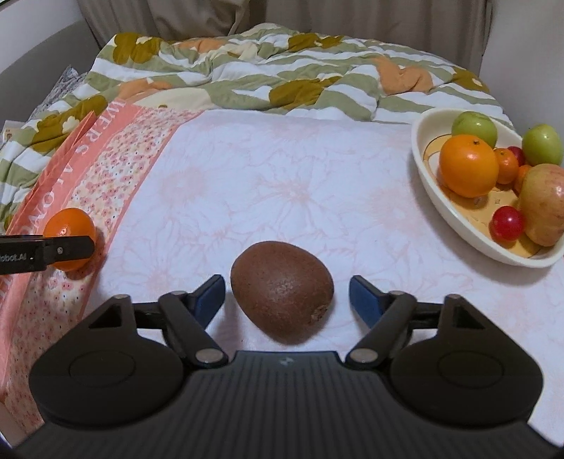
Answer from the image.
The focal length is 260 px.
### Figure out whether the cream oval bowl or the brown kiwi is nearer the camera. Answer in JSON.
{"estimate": "brown kiwi"}

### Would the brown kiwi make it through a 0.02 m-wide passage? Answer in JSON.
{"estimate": false}

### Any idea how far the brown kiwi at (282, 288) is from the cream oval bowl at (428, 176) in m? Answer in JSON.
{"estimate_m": 0.140}

